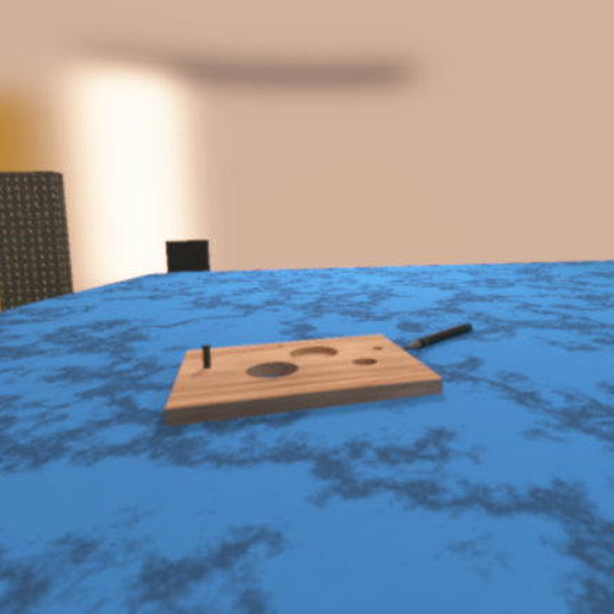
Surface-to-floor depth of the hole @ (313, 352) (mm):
5 millimetres
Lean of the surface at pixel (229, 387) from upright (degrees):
90°
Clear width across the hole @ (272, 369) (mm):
35 millimetres
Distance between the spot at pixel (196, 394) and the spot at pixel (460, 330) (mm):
251 millimetres
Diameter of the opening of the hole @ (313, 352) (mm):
37 millimetres
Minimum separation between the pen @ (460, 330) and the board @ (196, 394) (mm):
8 millimetres
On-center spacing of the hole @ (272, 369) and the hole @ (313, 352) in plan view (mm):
46 millimetres
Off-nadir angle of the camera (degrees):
80°
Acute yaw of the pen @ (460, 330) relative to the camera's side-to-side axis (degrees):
41°
